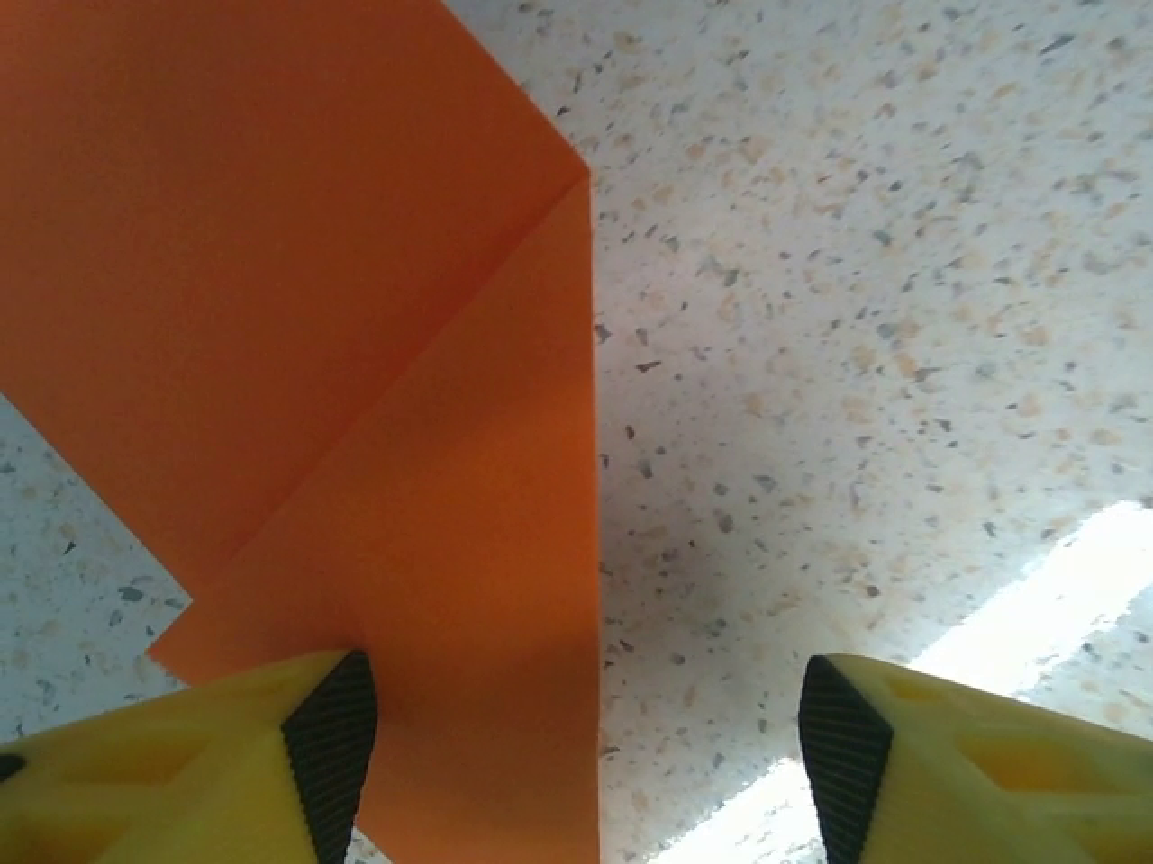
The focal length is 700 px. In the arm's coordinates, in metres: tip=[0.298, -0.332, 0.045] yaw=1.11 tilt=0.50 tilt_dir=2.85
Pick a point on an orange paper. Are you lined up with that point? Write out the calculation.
Orange paper: pixel (298, 315)
Going straight down, the gripper lands at: (600, 635)
Offset right in the picture ≈ -0.057 m
Offset up in the picture ≈ 0.056 m
Picture right, in the arm's axes = (cos(yaw), sin(yaw)) = (cos(1.11), sin(1.11)) = (0.445, 0.896)
Picture up, in the arm's axes = (-sin(yaw), cos(yaw)) = (-0.896, 0.445)
Move = offset right · picture right + offset up · picture up = -0.057 · (0.445, 0.896) + 0.056 · (-0.896, 0.445) = (-0.076, -0.026) m
New position = tip + move = (0.298, -0.332) + (-0.076, -0.026) = (0.222, -0.358) m
Distance to move = √((-0.076)² + (-0.026)²) = 0.080 m
Lined up (within 0.02 m)? 0.080 ≥ 0.02, so no
